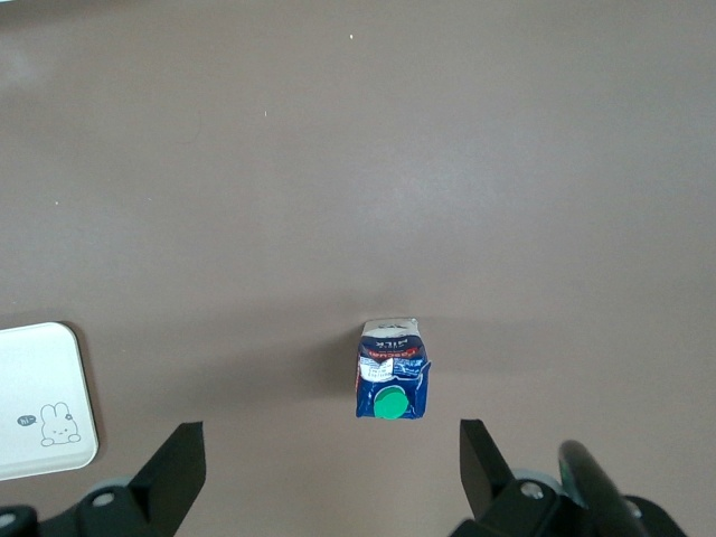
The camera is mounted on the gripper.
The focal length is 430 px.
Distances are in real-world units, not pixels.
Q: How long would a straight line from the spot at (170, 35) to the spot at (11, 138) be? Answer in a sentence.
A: I get 26.9 centimetres.
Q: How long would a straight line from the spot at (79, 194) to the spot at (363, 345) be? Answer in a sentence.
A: I get 46.1 centimetres.
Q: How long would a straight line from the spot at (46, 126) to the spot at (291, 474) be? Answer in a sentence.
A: I get 60.9 centimetres.
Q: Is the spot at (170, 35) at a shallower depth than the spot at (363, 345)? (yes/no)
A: No
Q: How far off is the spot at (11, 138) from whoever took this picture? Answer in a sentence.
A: I'd estimate 60.3 centimetres.
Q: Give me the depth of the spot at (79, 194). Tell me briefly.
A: Roughly 60.8 centimetres.
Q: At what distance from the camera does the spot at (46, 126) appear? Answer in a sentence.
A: I'd say 60.0 centimetres.
